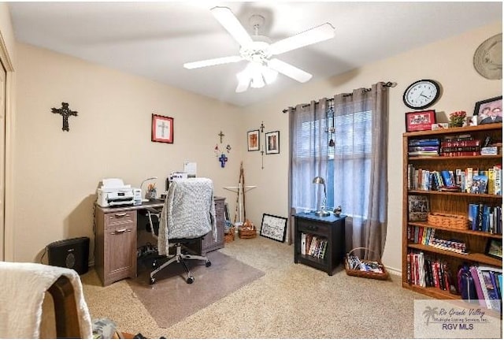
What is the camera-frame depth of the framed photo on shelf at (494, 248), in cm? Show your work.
Edge pixels: (494, 239), (494, 257)
True span across the view ≈ 15.0 cm
Span in the image = 257 - 239 = 18 px
Focal length ≈ 220 px
Distance from the camera = focal length · true span / span in the image = 220 · 15.0 / 18 = 183.3 cm
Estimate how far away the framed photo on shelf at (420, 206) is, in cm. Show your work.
Edge pixels: (418, 195), (418, 221)
True span across the view ≈ 25.7 cm
Span in the image = 221 - 195 = 26 px
Distance from the camera = focal length · true span / span in the image = 220 · 25.7 / 26 = 217.5 cm
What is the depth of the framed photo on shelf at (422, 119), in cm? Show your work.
Edge pixels: (405, 122), (436, 119)
True span across the view ≈ 30.7 cm
Span in the image = √((436 - 405)² + (122 - 119)²) = 31 px
Distance from the camera = focal length · true span / span in the image = 220 · 30.7 / 31 = 217.9 cm
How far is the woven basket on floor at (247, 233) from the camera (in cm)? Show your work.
Edge pixels: (238, 232), (256, 233)
True span across the view ≈ 31.0 cm
Span in the image = √((256 - 238)² + (233 - 232)²) = 18 px
Distance from the camera = focal length · true span / span in the image = 220 · 31.0 / 18 = 378.9 cm
